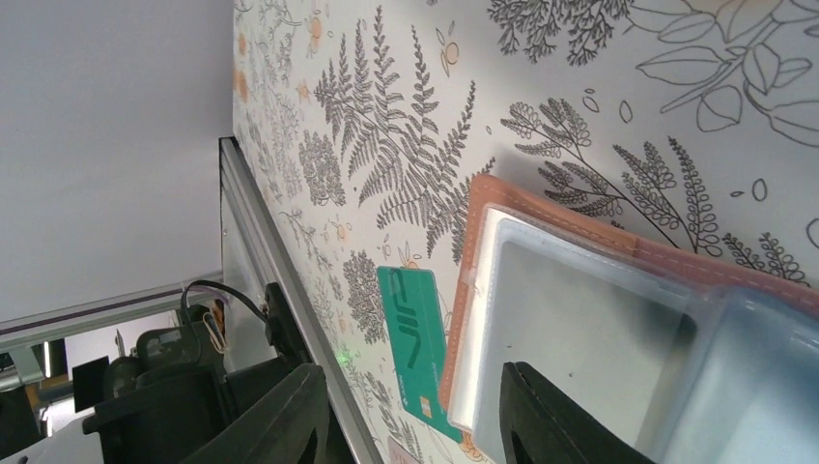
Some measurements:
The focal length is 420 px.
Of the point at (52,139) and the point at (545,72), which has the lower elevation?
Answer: The point at (545,72).
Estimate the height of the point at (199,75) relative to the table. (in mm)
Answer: 22mm.
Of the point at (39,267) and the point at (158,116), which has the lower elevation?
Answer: The point at (158,116).
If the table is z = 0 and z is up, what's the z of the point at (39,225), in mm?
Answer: 200mm.
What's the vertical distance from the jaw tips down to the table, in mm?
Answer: 61mm.
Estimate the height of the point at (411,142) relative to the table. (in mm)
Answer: 0mm.
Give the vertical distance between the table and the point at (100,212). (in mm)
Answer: 141mm.
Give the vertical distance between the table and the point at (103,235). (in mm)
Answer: 145mm.
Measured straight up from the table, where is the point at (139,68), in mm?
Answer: 77mm.
